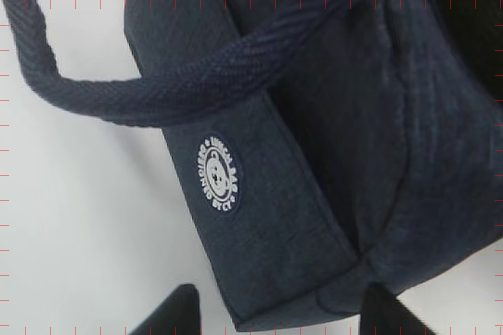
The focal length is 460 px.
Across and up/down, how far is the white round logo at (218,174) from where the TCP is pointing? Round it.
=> Aligning the claw with the white round logo at (218,174) in the gripper frame takes 3 centimetres to the left and 1 centimetre up.
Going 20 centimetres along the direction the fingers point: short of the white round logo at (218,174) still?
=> no
